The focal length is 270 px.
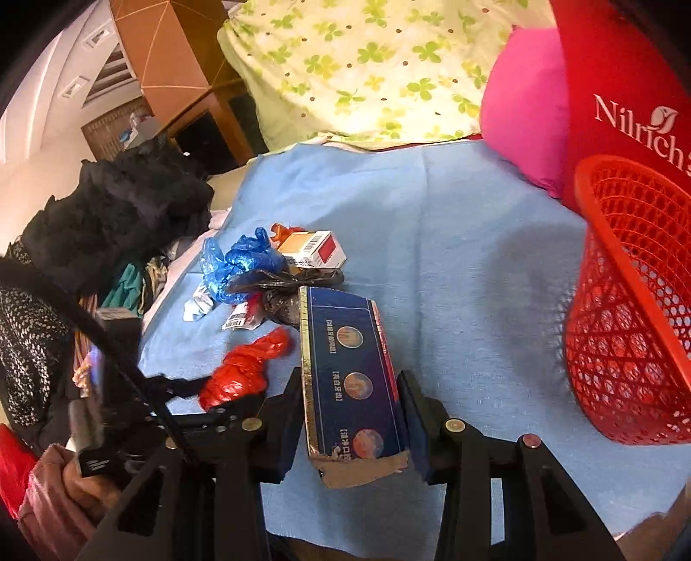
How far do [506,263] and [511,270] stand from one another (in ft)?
0.039

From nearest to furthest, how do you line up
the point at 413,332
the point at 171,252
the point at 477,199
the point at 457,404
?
the point at 457,404, the point at 413,332, the point at 477,199, the point at 171,252

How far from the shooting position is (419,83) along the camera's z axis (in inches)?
24.11

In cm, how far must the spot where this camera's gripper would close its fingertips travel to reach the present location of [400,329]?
11.9

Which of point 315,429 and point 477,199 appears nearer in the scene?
point 315,429

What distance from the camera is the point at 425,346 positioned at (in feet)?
0.717

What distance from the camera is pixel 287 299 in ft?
0.873

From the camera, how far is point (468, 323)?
8.58 inches

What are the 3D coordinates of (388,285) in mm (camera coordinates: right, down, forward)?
(42, -20, 279)

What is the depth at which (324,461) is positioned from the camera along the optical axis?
0.084 meters

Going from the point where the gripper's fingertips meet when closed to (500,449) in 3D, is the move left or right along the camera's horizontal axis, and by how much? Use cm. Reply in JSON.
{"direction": "right", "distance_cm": 4.8}

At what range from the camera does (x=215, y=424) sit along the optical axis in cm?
17.3

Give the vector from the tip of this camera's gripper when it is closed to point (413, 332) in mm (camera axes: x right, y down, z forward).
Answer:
(56, -11, 102)

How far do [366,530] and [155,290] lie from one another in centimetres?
65.0

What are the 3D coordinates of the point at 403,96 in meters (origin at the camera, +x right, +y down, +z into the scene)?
(0.174, -0.673, 0.647)

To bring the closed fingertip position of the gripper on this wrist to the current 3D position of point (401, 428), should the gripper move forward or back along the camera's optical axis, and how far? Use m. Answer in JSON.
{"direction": "back", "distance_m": 0.030}

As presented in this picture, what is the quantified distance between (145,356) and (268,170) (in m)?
0.551

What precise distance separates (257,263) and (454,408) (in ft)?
0.830

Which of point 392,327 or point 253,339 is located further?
point 253,339

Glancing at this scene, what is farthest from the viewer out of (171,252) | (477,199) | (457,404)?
(171,252)

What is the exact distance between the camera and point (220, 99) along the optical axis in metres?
0.684

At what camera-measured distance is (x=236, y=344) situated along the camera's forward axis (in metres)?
0.307

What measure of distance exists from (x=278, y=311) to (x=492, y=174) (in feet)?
1.390

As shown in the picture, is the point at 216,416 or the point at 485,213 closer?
the point at 216,416

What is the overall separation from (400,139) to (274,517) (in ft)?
2.829

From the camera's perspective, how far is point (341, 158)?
0.615m

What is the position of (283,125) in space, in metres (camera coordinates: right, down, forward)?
(-0.269, -0.734, 0.879)
